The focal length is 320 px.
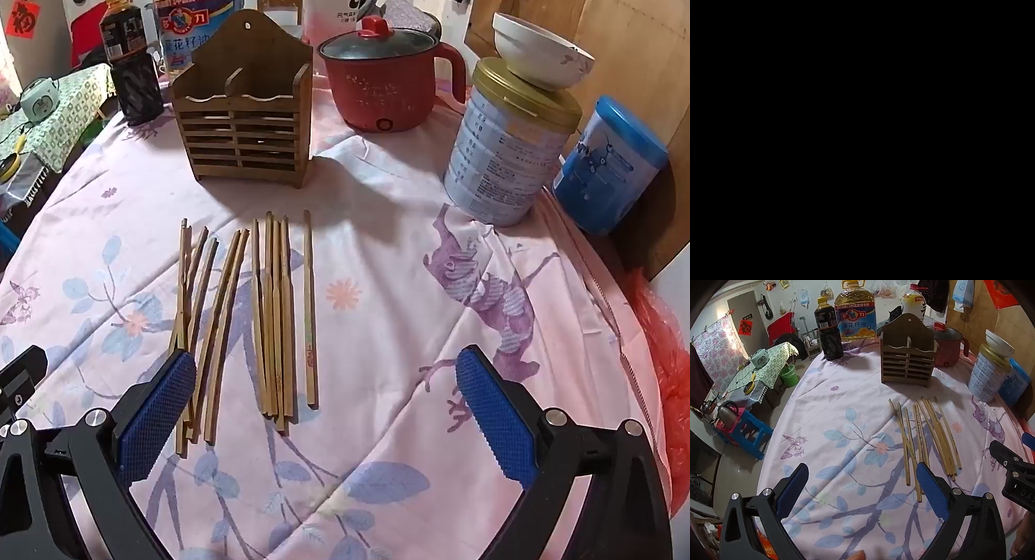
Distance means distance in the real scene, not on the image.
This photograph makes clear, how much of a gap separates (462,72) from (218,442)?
1.727 ft

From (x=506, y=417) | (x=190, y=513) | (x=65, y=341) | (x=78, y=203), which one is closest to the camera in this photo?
(x=506, y=417)

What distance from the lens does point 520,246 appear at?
33.4 cm

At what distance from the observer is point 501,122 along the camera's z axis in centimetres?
26.1

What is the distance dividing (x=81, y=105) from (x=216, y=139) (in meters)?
1.645

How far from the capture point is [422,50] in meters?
0.317

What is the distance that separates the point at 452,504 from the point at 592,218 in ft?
1.305

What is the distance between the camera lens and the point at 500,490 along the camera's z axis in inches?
7.94

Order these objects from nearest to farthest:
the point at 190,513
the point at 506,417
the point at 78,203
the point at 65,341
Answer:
1. the point at 506,417
2. the point at 190,513
3. the point at 65,341
4. the point at 78,203

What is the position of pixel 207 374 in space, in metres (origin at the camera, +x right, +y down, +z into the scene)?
(-0.114, 0.080, 0.241)

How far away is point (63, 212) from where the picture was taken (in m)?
0.310

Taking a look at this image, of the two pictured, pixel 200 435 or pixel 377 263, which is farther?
pixel 377 263

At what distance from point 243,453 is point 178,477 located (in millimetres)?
59

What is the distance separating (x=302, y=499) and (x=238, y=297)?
18.4cm

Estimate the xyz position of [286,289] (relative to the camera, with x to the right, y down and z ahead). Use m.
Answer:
(-0.053, 0.010, 0.286)

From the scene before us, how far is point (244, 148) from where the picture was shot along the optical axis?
31.8cm

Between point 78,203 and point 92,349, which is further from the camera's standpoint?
point 78,203

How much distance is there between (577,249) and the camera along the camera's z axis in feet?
1.091

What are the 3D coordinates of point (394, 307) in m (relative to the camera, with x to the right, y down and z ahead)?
(0.045, 0.025, 0.290)

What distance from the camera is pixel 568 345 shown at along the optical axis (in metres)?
0.249

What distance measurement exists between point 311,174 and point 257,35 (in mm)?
183

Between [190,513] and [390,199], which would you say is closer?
[190,513]

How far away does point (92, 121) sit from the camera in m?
1.263
